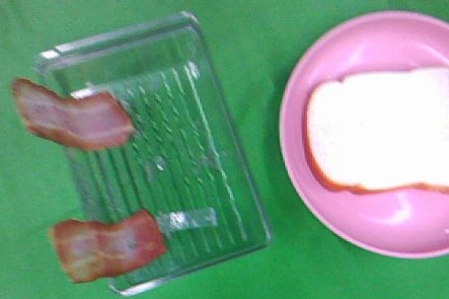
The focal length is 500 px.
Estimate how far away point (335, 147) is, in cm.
43.3
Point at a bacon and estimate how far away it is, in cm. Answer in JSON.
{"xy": [94, 122], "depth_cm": 44.2}
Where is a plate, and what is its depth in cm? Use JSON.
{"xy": [409, 223], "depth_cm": 44.7}
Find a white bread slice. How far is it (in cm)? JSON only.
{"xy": [380, 131], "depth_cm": 43.8}
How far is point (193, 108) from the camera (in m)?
0.454
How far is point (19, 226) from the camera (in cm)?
43.3
